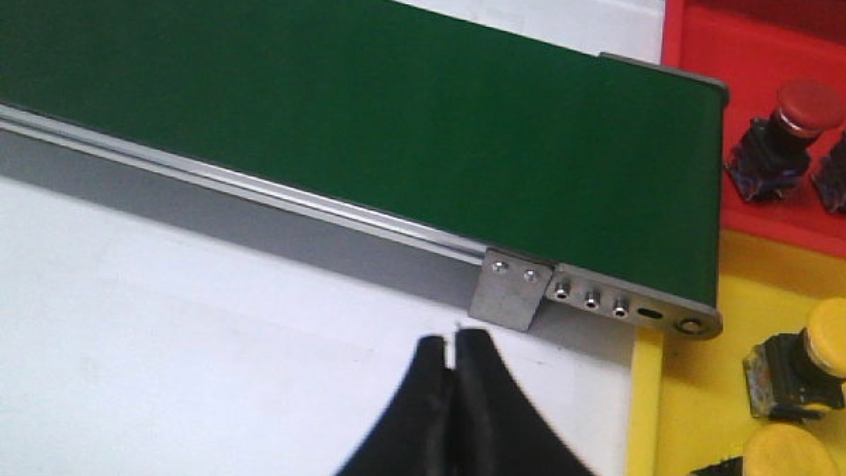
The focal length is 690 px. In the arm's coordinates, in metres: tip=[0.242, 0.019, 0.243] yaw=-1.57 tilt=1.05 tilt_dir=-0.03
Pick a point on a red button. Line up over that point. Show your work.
Red button: at (811, 106)
Where the gripper would land: below the picture
Offset right in the picture ~ 0.210 m
Offset up in the picture ~ 0.233 m
Picture right, in the arm's axes = (cos(yaw), sin(yaw)) = (cos(-1.57), sin(-1.57)) = (0.001, -1.000)
Picture up, in the arm's axes = (-sin(yaw), cos(yaw)) = (1.000, 0.001)
Move = offset right * picture right + offset up * picture up = 0.210 * (0.001, -1.000) + 0.233 * (1.000, 0.001) = (0.233, -0.210) m
Goal = tip + move = (0.242, 0.019) + (0.233, -0.210) = (0.475, -0.191) m
Length of the move = sqrt(0.233**2 + (-0.210)**2) = 0.314 m
Lined up before the move (within 0.02 m)? 0.314 >= 0.02, so no
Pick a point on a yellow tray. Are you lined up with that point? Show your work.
Yellow tray: at (773, 283)
Where the gripper would land: below the picture
Offset right in the picture ~ 0.197 m
Offset up in the picture ~ 0.165 m
Picture right, in the arm's axes = (cos(yaw), sin(yaw)) = (cos(-1.57), sin(-1.57)) = (0.001, -1.000)
Picture up, in the arm's axes = (-sin(yaw), cos(yaw)) = (1.000, 0.001)
Move = offset right * picture right + offset up * picture up = 0.197 * (0.001, -1.000) + 0.165 * (1.000, 0.001) = (0.165, -0.197) m
Goal = tip + move = (0.242, 0.019) + (0.165, -0.197) = (0.407, -0.178) m
Length of the move = sqrt(0.165**2 + (-0.197)**2) = 0.257 m
Lined up (within 0.02 m)? 0.257 >= 0.02, so no
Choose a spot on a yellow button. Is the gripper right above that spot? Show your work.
Yellow button: at (788, 473)
Where the gripper would land: below the picture
Offset right in the picture ~ 0.136 m
Offset up in the picture ~ 0.037 m
Picture right, in the arm's axes = (cos(yaw), sin(yaw)) = (cos(-1.57), sin(-1.57)) = (0.001, -1.000)
Picture up, in the arm's axes = (-sin(yaw), cos(yaw)) = (1.000, 0.001)
Move = offset right * picture right + offset up * picture up = 0.136 * (0.001, -1.000) + 0.037 * (1.000, 0.001) = (0.037, -0.136) m
Goal = tip + move = (0.242, 0.019) + (0.037, -0.136) = (0.279, -0.117) m
Length of the move = sqrt(0.037**2 + (-0.136)**2) = 0.141 m
Lined up (within 0.02 m)? 0.141 >= 0.02, so no
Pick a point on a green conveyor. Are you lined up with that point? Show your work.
Green conveyor: at (369, 113)
Where the gripper would land: below the picture
Offset right in the picture ~ -0.036 m
Offset up in the picture ~ 0.219 m
Picture right, in the arm's axes = (cos(yaw), sin(yaw)) = (cos(-1.57), sin(-1.57)) = (0.001, -1.000)
Picture up, in the arm's axes = (-sin(yaw), cos(yaw)) = (1.000, 0.001)
Move = offset right * picture right + offset up * picture up = -0.036 * (0.001, -1.000) + 0.219 * (1.000, 0.001) = (0.219, 0.036) m
Goal = tip + move = (0.242, 0.019) + (0.219, 0.036) = (0.461, 0.055) m
Length of the move = sqrt(0.219**2 + 0.036**2) = 0.222 m
Lined up (within 0.02 m)? 0.222 >= 0.02, so no
